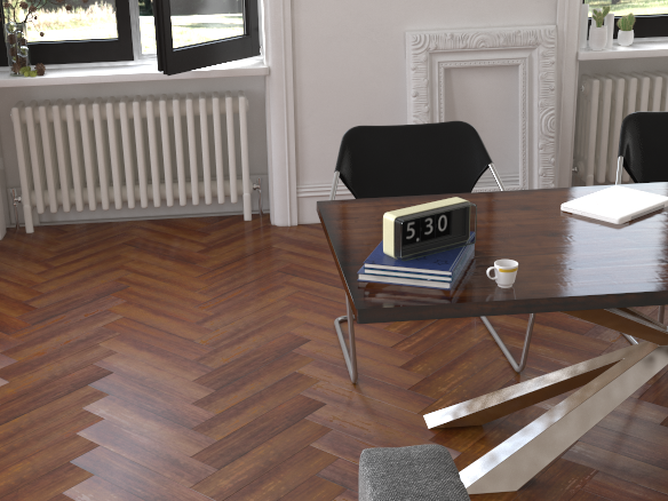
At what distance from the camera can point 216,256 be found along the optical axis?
528 cm

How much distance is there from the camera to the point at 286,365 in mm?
4060

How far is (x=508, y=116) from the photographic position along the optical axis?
18.8 ft

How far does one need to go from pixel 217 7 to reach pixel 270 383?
7.71ft

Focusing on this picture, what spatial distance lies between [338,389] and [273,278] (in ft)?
4.02

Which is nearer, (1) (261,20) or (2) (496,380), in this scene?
(2) (496,380)

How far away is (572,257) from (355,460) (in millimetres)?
995

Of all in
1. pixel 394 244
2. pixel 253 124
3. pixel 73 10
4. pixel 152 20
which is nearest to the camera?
pixel 394 244

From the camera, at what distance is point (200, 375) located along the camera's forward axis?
3.98 metres

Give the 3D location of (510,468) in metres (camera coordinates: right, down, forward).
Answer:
(0.55, 0.68, 3.21)

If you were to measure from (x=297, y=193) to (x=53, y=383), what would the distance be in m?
2.17

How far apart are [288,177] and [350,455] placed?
8.27 feet

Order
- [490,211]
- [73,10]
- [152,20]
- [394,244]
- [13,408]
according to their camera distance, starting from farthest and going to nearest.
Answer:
[152,20] > [73,10] > [13,408] > [490,211] > [394,244]

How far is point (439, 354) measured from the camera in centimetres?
414

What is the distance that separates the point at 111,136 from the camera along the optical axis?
18.4ft

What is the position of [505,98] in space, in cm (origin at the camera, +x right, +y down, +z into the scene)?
(95, -84, 569)

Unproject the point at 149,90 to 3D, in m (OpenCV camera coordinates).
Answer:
(-1.07, -0.92, 5.81)

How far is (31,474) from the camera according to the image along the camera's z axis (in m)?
3.32

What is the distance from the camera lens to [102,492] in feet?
10.5

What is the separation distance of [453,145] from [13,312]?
214cm

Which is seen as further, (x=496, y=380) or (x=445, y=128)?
(x=445, y=128)

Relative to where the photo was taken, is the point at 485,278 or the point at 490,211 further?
the point at 490,211

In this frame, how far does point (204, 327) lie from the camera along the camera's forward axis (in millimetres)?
4424
